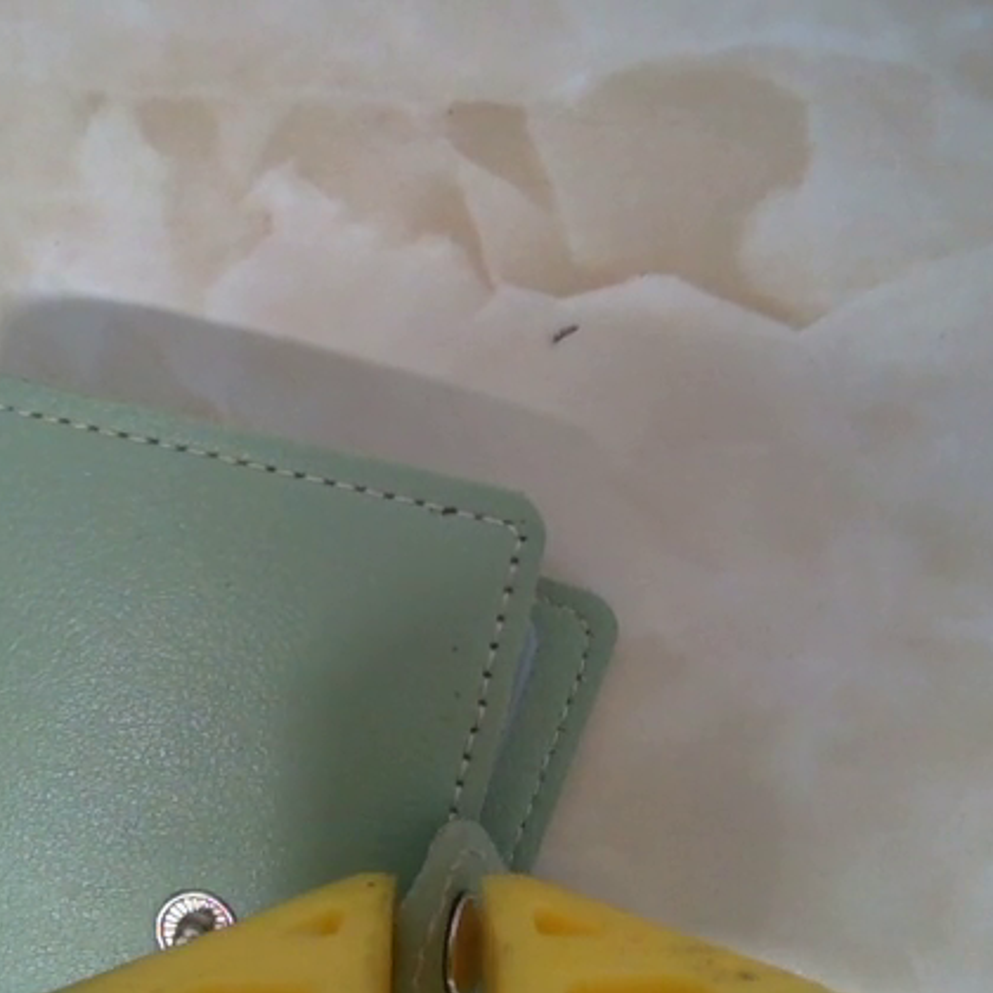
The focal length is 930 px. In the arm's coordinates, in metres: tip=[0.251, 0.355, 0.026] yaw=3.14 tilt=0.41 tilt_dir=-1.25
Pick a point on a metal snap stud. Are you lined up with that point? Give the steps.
Metal snap stud: pixel (195, 913)
Going straight down, the gripper lands at: (441, 919)
Offset right in the picture ≈ -0.026 m
Offset up in the picture ≈ -0.002 m
Picture right, in the arm's axes = (cos(yaw), sin(yaw)) = (cos(3.14), sin(3.14)) = (-1.000, 0.002)
Picture up, in the arm's axes = (-sin(yaw), cos(yaw)) = (-0.002, -1.000)
Move = offset right × picture right + offset up × picture up = -0.026 × (-1.000, 0.002) + (-0.002) × (-0.002, -1.000) = (0.026, 0.002) m
New position = tip + move = (0.251, 0.355) + (0.026, 0.002) = (0.277, 0.357) m
Distance to move = √(0.026² + 0.002²) = 0.026 m
Lined up (within 0.02 m)? 0.026 ≥ 0.02, so no
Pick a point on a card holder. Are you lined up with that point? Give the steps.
Card holder: pixel (176, 653)
Going straight down, the gripper lands at: (441, 919)
Offset right in the picture ≈ -0.028 m
Offset up in the picture ≈ 0.026 m
Picture right, in the arm's axes = (cos(yaw), sin(yaw)) = (cos(3.14), sin(3.14)) = (-1.000, 0.002)
Picture up, in the arm's axes = (-sin(yaw), cos(yaw)) = (-0.002, -1.000)
Move = offset right × picture right + offset up × picture up = -0.028 × (-1.000, 0.002) + 0.026 × (-0.002, -1.000) = (0.028, -0.026) m
New position = tip + move = (0.251, 0.355) + (0.028, -0.026) = (0.279, 0.329) m
Distance to move = √(0.028² + (-0.026)²) = 0.038 m
Lined up (within 0.02 m)? 0.038 ≥ 0.02, so no
